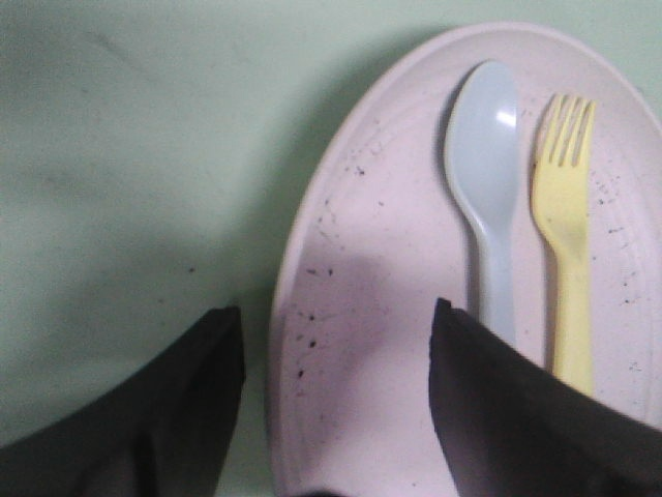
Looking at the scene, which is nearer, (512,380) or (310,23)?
(512,380)

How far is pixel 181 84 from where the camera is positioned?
0.123 m

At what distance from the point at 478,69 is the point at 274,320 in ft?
0.325

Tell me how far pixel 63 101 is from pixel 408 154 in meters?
0.091

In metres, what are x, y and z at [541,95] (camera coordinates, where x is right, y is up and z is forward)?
(0.072, 0.045, 0.176)

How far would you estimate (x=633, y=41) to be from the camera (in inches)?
9.11

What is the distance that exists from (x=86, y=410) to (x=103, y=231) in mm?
47

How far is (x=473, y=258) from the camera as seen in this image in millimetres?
168

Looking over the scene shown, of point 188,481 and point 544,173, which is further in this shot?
point 544,173

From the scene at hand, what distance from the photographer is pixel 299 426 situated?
133 mm

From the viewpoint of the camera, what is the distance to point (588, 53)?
0.554ft

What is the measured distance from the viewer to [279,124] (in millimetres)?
136

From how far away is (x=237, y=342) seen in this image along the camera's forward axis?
111 mm

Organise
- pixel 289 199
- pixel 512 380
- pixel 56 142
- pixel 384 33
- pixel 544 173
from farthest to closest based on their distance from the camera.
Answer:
pixel 544 173
pixel 384 33
pixel 289 199
pixel 56 142
pixel 512 380

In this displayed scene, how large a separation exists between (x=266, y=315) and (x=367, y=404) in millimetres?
40

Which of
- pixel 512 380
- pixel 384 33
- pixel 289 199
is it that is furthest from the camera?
pixel 384 33

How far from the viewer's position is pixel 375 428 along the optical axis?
144mm

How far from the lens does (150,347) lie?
0.116m

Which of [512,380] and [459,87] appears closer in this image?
[512,380]

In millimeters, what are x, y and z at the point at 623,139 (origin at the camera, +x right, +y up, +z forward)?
(110, 33, 194)

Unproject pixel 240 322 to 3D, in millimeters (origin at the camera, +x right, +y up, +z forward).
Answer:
(-21, -22, 115)

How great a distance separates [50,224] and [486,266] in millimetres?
124

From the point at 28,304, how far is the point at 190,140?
0.050 metres
